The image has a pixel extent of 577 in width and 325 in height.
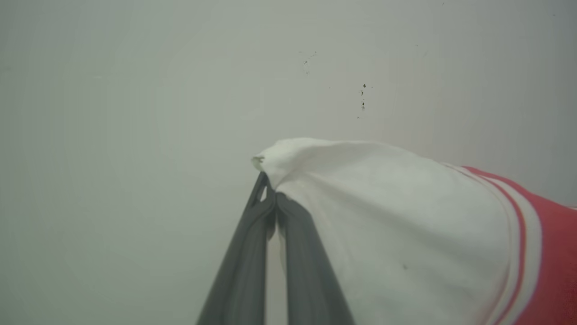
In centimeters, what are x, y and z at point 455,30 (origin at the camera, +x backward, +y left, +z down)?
(-38.9, -31.0, -23.2)

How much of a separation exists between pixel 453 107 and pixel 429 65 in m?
0.095

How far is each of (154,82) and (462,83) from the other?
561 millimetres

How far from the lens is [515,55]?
393mm

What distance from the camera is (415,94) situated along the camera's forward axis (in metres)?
0.411

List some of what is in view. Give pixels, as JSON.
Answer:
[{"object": "pale wall", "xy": [135, 90]}, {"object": "garment", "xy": [383, 225]}]

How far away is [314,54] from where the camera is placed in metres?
0.387

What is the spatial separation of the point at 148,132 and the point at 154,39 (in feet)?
0.519

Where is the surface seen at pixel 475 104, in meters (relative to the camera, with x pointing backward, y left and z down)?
(-0.418, -0.371, -0.103)

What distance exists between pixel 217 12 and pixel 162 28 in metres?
0.096

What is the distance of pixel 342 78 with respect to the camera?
399mm

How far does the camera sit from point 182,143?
0.387 metres

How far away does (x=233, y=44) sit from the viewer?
37.8 centimetres

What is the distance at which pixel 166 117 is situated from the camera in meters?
0.372

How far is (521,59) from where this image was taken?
394 millimetres
